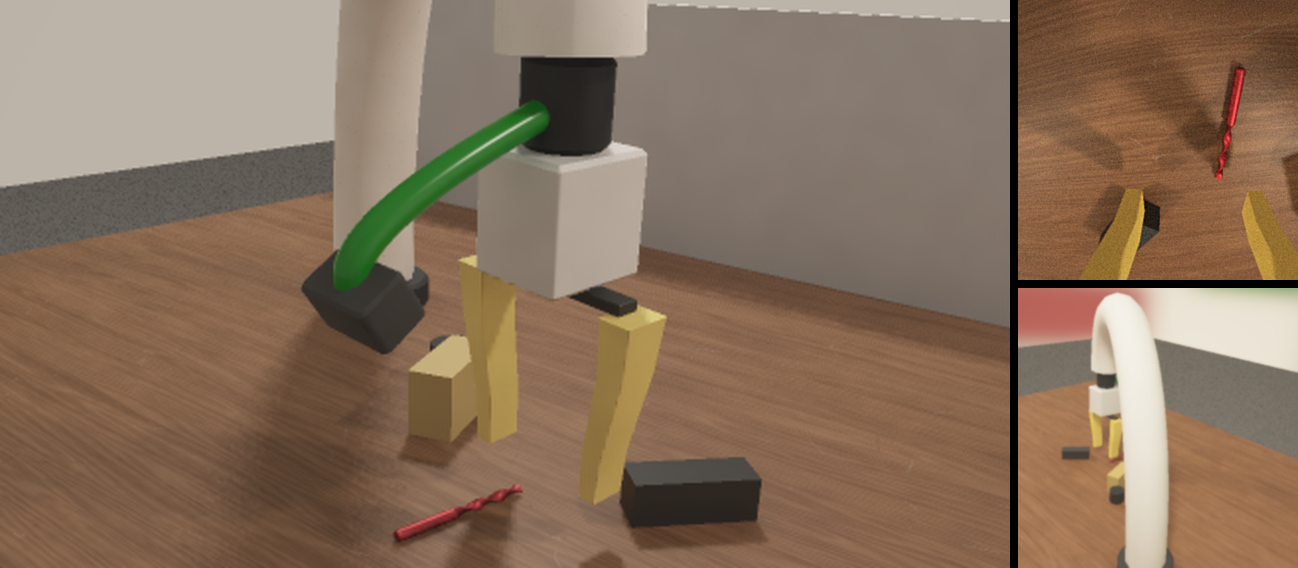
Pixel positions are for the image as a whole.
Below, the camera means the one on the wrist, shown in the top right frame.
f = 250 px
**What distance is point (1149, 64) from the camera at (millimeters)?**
126 mm

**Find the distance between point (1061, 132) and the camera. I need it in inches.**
6 in

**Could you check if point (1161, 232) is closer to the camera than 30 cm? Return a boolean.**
true

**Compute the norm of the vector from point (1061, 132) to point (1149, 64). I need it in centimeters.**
7 cm

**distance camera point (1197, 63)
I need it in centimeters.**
12 cm

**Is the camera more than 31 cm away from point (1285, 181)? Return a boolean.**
false

